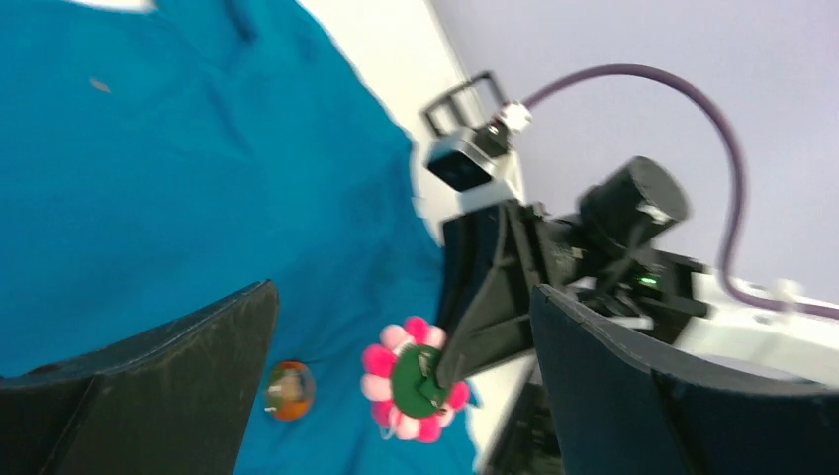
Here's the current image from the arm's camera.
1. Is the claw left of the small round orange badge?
no
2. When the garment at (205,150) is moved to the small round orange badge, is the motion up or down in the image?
down
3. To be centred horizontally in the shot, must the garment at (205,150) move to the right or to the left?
right
